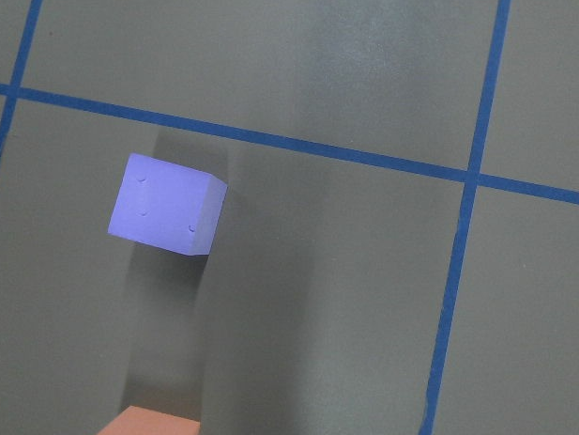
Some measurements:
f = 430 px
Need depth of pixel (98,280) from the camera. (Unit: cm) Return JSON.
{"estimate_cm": 37}
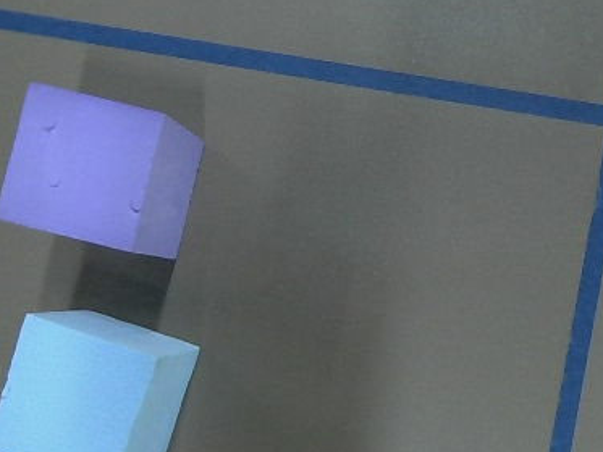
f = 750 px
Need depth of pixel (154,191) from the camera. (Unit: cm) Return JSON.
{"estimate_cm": 33}
